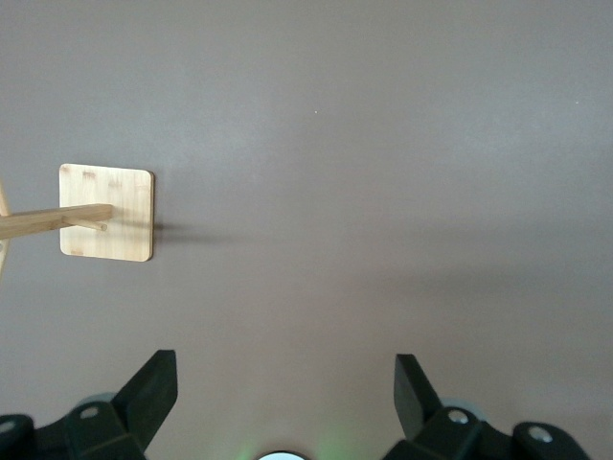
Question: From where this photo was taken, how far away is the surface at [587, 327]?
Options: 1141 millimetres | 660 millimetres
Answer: 660 millimetres

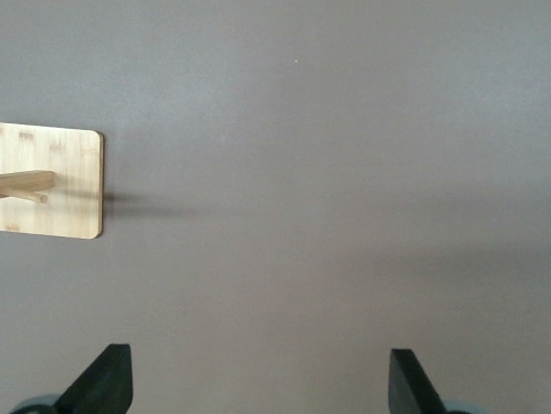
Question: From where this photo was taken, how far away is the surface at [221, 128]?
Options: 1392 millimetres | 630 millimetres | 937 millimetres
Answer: 630 millimetres

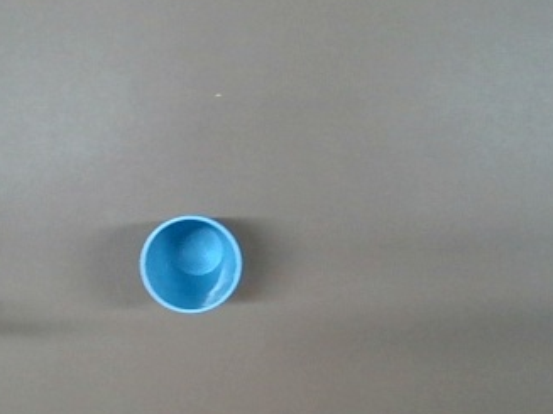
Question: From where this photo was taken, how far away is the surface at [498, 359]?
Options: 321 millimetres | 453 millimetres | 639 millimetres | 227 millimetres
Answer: 639 millimetres

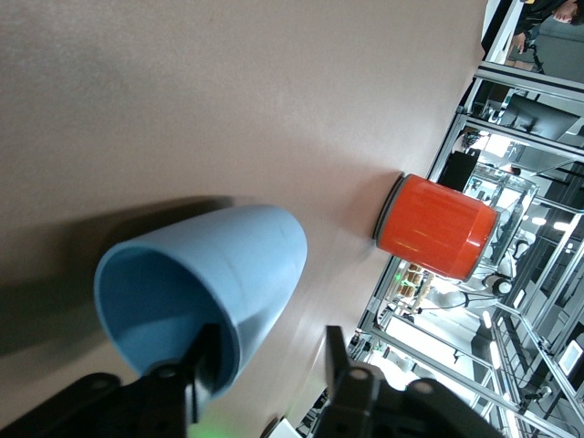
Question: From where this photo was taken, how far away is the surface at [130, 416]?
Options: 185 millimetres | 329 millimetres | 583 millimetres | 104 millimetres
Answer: 104 millimetres

